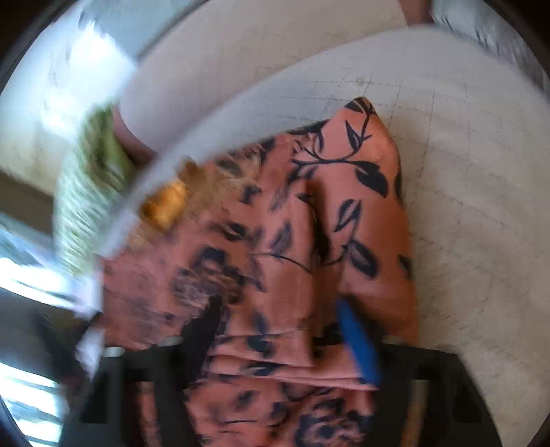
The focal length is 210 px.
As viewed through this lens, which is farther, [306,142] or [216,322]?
[306,142]

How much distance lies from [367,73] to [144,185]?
430mm

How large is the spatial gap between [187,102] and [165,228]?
28.8 cm

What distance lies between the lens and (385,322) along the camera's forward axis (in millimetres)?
79

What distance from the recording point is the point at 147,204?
254 mm

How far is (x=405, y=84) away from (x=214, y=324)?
24.4 centimetres

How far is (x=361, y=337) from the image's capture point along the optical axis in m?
0.07

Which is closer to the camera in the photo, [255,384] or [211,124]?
[255,384]

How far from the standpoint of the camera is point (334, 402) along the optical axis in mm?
82

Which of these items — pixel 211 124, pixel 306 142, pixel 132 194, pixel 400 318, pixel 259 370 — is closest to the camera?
pixel 400 318

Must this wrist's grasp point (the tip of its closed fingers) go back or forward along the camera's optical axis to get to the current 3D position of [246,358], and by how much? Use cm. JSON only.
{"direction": "back", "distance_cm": 2.5}

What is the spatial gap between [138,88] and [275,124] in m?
0.40

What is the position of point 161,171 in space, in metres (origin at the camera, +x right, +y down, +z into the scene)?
(-0.215, -0.128, 0.333)

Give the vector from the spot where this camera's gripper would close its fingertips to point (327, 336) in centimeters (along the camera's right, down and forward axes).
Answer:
(2.4, 1.1, -3.4)

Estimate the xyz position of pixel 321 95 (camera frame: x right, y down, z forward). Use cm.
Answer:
(4.6, -15.1, 17.9)

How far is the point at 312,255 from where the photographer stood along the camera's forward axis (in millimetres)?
108

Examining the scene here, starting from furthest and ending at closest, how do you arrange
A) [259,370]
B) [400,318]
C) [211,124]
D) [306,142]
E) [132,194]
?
[132,194]
[211,124]
[306,142]
[259,370]
[400,318]

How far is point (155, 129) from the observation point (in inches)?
14.91

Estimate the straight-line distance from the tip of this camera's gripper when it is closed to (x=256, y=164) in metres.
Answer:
0.11

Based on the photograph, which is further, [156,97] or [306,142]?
[156,97]

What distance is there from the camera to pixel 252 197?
16.2 cm

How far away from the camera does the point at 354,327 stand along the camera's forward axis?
7.7 centimetres

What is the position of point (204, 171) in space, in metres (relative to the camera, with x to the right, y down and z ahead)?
(-0.077, -0.073, 0.206)

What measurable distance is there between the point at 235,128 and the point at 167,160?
0.19 meters

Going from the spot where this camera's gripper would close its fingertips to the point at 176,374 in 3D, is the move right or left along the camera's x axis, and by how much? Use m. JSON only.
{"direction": "left", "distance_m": 0.037}

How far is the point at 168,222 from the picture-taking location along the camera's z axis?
231 mm

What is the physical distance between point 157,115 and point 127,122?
10.8 cm
